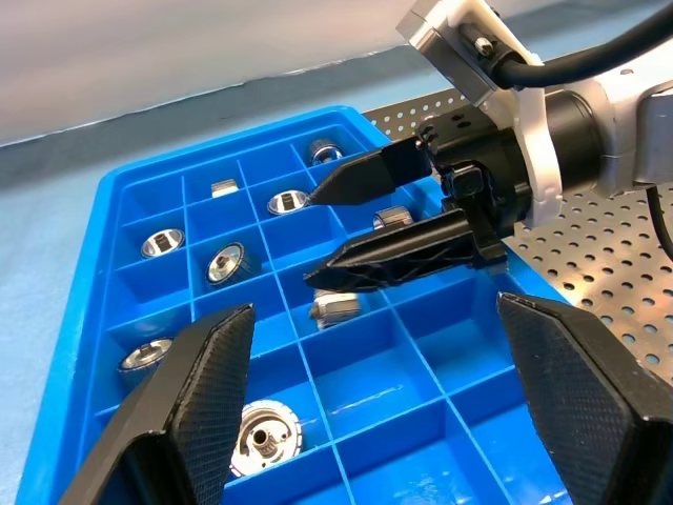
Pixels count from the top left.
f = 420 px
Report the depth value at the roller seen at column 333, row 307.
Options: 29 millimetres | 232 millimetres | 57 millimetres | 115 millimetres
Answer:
232 millimetres
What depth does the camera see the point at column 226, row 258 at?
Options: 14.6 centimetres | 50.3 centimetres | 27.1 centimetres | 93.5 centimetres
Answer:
27.1 centimetres
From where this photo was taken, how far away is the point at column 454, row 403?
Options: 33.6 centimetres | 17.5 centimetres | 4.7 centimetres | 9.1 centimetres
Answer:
17.5 centimetres
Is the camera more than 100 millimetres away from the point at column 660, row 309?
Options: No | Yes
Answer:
Yes
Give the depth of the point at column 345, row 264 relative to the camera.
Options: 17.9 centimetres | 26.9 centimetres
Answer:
17.9 centimetres
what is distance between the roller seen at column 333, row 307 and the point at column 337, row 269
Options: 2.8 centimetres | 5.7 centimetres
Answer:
5.7 centimetres
